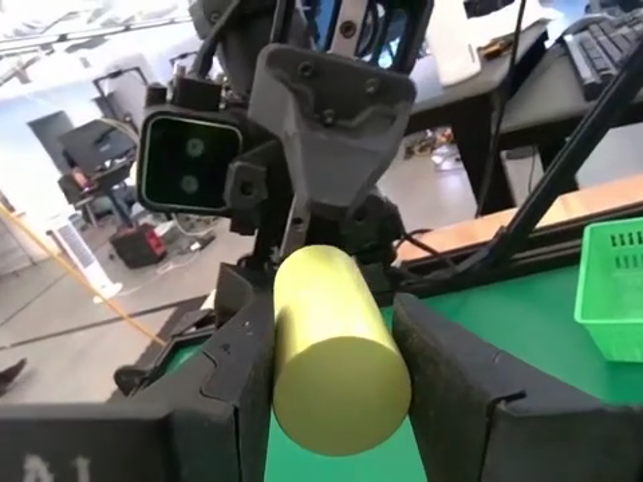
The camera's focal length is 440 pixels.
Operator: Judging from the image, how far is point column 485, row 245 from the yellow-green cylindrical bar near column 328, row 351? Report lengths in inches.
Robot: About 19.4 inches.
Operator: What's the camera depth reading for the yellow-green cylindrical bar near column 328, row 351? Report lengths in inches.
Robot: About 3.4 inches.
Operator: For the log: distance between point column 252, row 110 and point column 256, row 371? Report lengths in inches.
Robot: About 4.6 inches.
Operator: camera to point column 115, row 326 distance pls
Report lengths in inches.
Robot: About 127.7 inches.
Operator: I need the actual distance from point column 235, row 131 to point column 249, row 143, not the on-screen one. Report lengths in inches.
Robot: About 0.4 inches.
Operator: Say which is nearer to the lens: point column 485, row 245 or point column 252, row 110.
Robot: Point column 252, row 110.
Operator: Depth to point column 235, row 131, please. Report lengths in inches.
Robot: About 8.1 inches.
